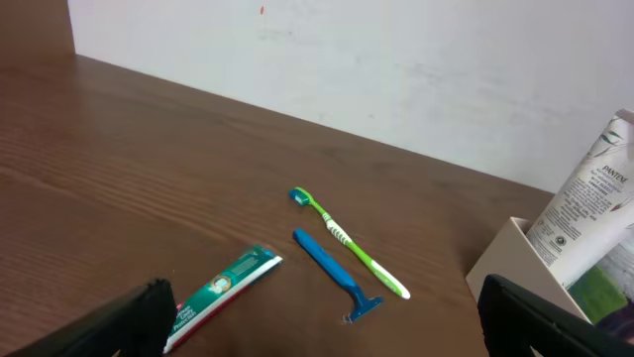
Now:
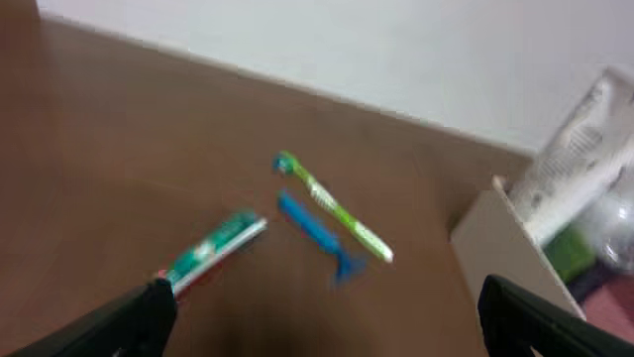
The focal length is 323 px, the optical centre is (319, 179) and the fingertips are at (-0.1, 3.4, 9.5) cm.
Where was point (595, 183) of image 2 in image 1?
[620, 225]
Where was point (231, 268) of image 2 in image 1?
[245, 303]
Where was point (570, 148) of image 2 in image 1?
[591, 189]
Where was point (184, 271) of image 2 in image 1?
[199, 307]
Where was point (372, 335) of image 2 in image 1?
out of view
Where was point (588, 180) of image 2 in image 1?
[613, 222]
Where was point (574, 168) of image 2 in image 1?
[597, 211]
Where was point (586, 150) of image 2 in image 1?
[609, 192]
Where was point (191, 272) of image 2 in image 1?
[205, 307]
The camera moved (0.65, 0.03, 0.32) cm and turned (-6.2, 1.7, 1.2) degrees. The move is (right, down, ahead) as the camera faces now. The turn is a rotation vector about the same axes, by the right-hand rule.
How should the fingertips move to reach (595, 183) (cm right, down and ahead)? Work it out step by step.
In image 1: (620, 225)
Lens distortion: small
Without the rotation = (620, 225) rotated by (6.2, -1.7, -1.2) degrees = (601, 183)
Disparity in x = 601 - 595 = 6 px, too small to triangulate
Depth by eye ~ 24.2 cm
Right of the camera ~ 21.0 cm
Down from the camera ~ 0.3 cm
From the fingertips = (right, down, depth) - fingertips = (21.0, 0.3, 24.2) - (-0.1, 3.4, 9.5) = (21.1, -3.1, 14.7) cm
Between the fingers? no
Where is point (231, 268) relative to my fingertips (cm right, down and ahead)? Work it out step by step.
In image 1: (245, 303)
Lens distortion: small
Without the rotation = (245, 303) rotated by (6.2, -1.7, -1.2) degrees = (240, 267)
Disparity in x = 240 - 231 = 9 px, too small to triangulate
Depth by eye ~ 27.3 cm
Right of the camera = (x - centre x) * depth / focal length = (231 - 319) * 27.3 / 323 = -7.4 cm
Down from the camera = (y - centre y) * depth / focal length = (268 - 179) * 27.3 / 323 = 7.5 cm
From the fingertips = (right, down, depth) - fingertips = (-7.4, 7.5, 27.3) - (-0.1, 3.4, 9.5) = (-7.3, 4.1, 17.8) cm
Between the fingers? no
